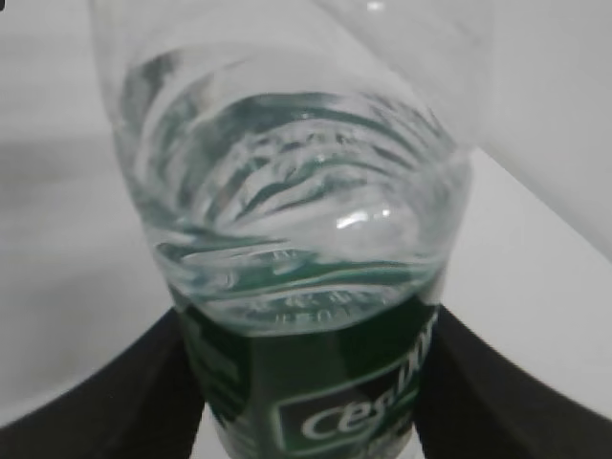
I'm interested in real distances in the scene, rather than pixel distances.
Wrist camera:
I want to know how far the spot at [465, 276] is from the spot at [225, 105].
Answer:
20.7 cm
What's the camera depth reading for the spot at [225, 105]?
Answer:
31.4 cm
Estimate the camera's range to the spot at [453, 221].
Answer:
36.1 cm
